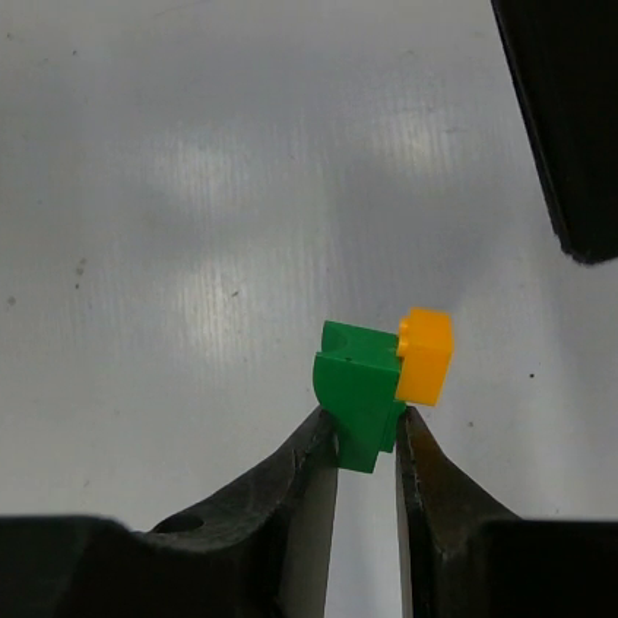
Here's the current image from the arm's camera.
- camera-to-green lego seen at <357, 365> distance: 13 cm.
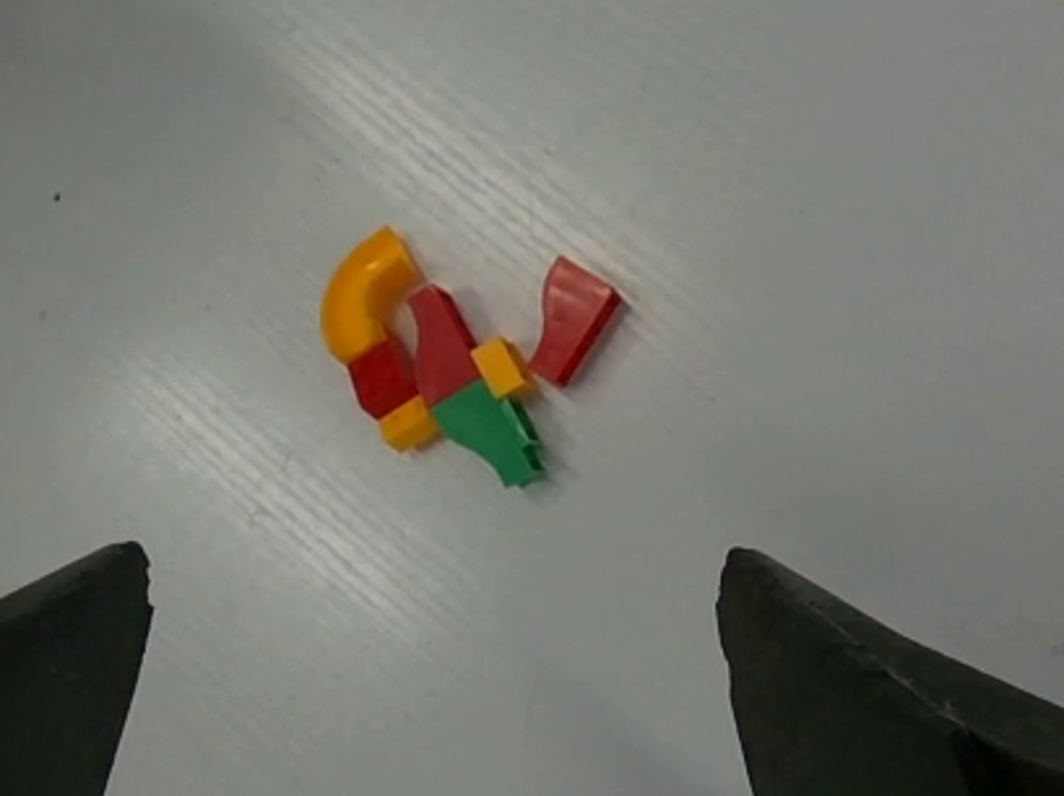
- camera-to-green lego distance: 29 cm.
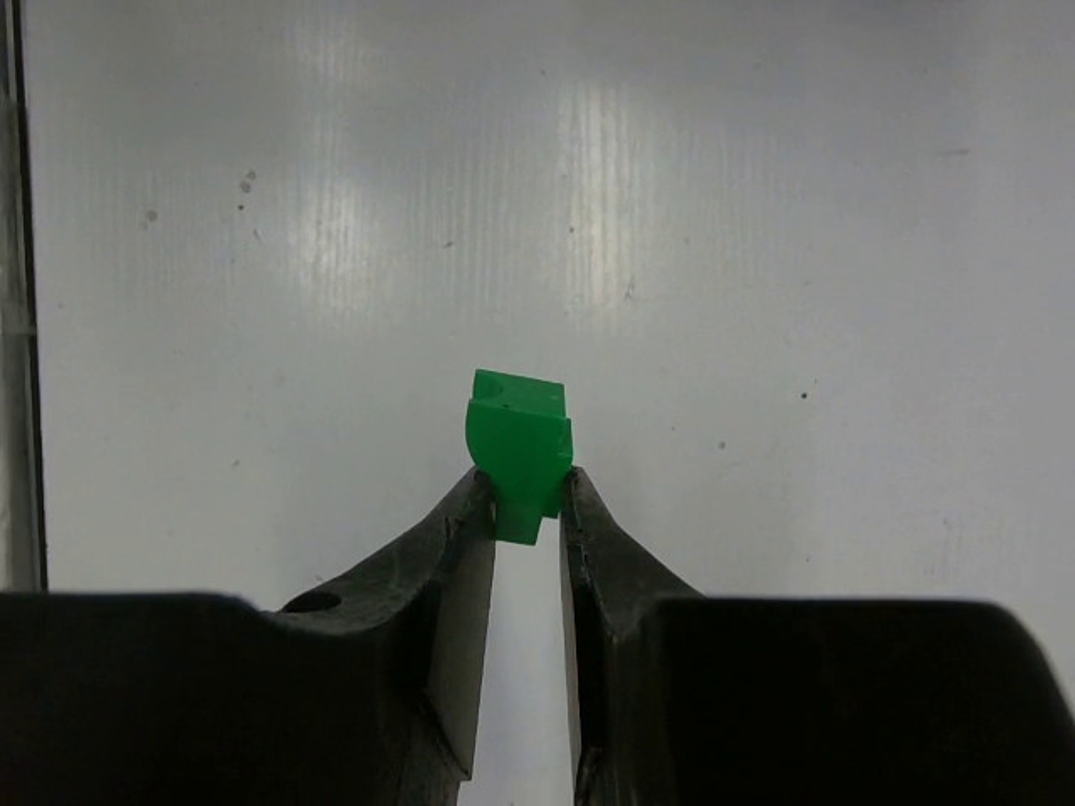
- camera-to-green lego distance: 14 cm.
